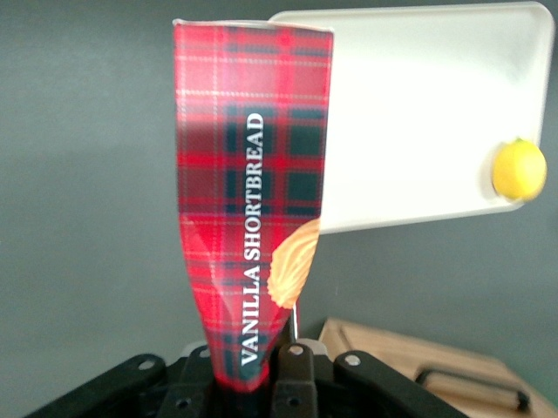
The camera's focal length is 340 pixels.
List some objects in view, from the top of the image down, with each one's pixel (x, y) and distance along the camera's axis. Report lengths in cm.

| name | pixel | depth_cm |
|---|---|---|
| white tray | [424, 99] | 43.3 |
| yellow lemon | [520, 167] | 44.3 |

